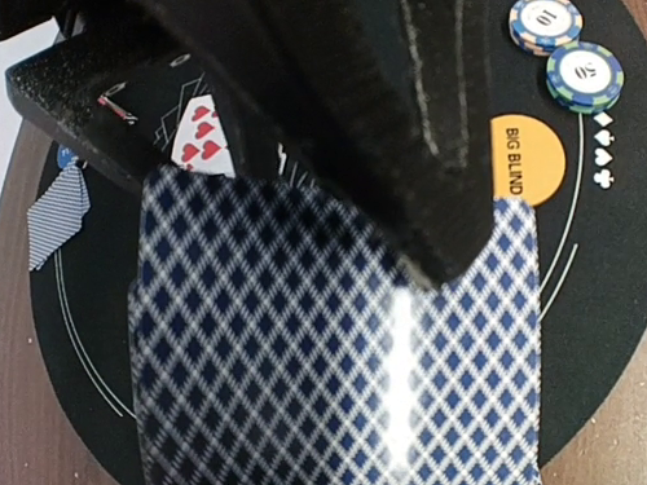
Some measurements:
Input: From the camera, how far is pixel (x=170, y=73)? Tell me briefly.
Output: From the lens, pixel (x=170, y=73) is about 31.0 cm away.
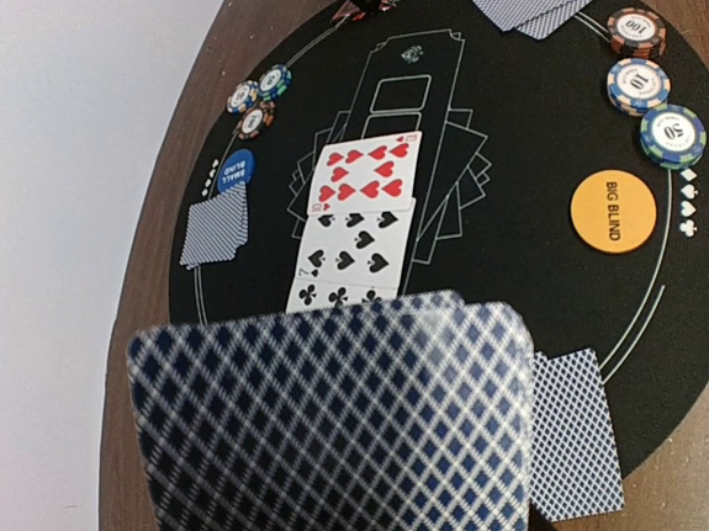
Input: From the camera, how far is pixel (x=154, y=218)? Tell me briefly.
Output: From the lens, pixel (x=154, y=218) is about 45.4 cm away.
